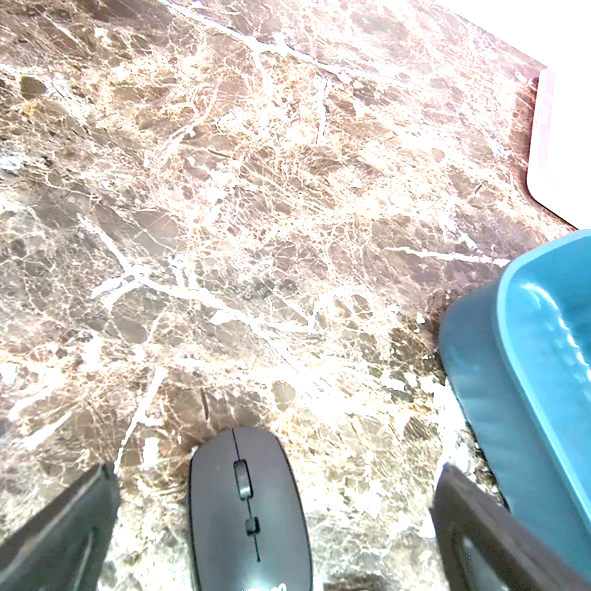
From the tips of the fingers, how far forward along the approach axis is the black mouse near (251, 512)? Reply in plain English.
Along the gripper's pointing direction, the black mouse near (251, 512) lies ahead of the fingertips by 3.7 centimeters.
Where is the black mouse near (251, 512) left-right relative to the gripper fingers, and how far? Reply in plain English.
The left/right gap between the gripper fingers and the black mouse near (251, 512) measures 1.0 centimeters to the left.
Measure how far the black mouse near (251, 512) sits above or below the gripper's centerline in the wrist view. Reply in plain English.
In the gripper frame, the vertical correction needed to align with the black mouse near (251, 512) is 7.3 centimeters down.
